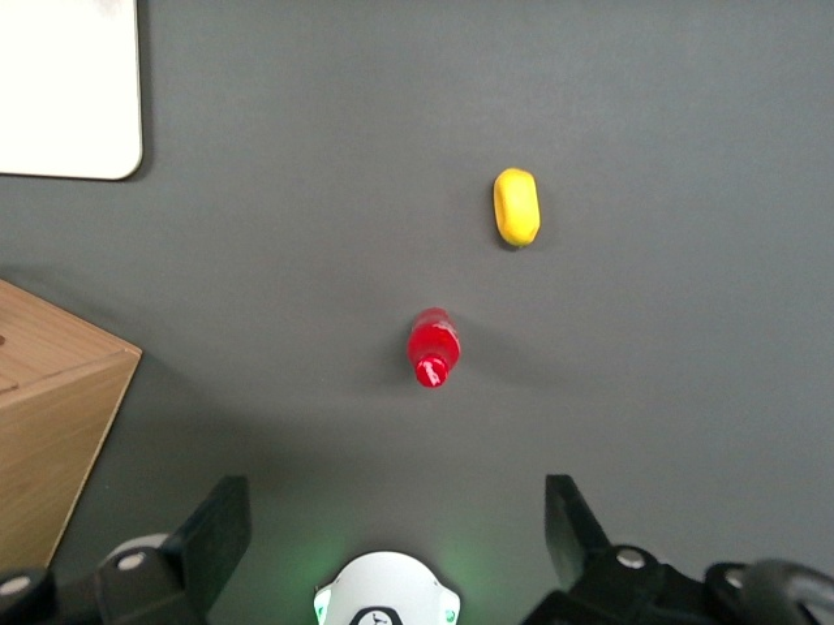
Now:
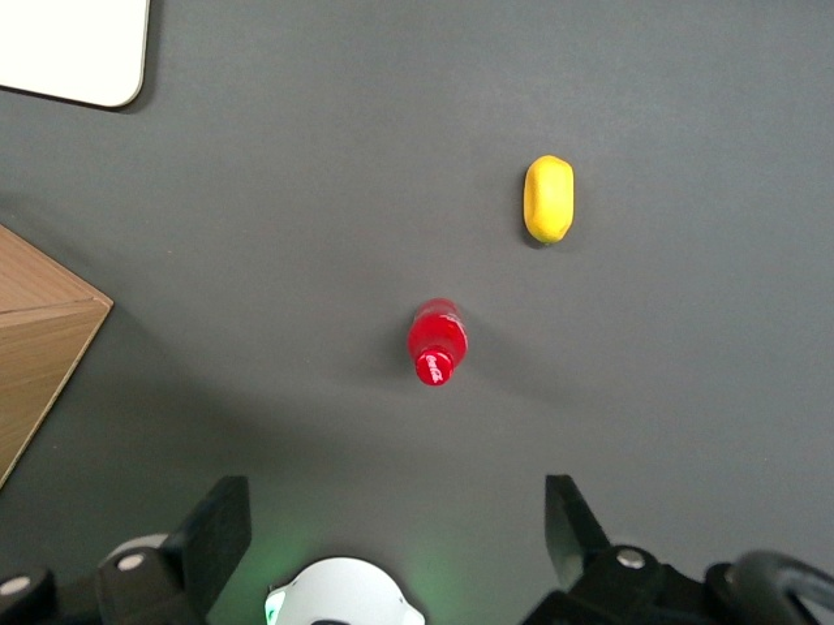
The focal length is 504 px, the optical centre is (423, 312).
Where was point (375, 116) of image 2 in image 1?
[352, 154]
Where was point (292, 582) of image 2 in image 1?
[335, 580]
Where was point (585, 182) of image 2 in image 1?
[548, 186]
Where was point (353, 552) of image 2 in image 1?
[388, 546]
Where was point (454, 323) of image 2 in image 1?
[445, 330]
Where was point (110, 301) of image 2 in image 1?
[139, 350]
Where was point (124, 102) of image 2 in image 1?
[129, 172]
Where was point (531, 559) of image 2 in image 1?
hidden
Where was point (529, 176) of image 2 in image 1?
[496, 189]
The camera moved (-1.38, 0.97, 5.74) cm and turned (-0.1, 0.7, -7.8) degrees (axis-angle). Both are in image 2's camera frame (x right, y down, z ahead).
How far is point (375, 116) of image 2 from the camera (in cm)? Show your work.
In image 1: (352, 154)
Lens distortion: small
Without the rotation = (352, 154) rotated by (0.1, -0.7, 7.8) degrees = (368, 144)
Shift in y = 144 - 116 = 28 px
Pixels from centre = 144 - 312 = -168 px
Depth = (focal length * move down - pixels from centre * move ahead) / shift = (504 * 0.97 - (-168) * 5.74) / 28 = (488.88 - (-964.32)) / 28 = 1453.2 / 28 = 51.9 cm
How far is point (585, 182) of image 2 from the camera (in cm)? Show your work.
In image 1: (548, 186)
Lens distortion: small
Without the rotation = (548, 186) rotated by (0.1, -0.7, 7.8) degrees = (557, 203)
Shift in x = 557 - 585 = -28 px
Pixels from centre = 557 - 423 = 134 px
Depth = (focal length * move right - pixels from centre * move ahead) / shift = (504 * (-1.38) - 134 * 5.74) / (-28) = (-695.52 - 769.16) / (-28) = -1464.68 / (-28) = 52.3 cm
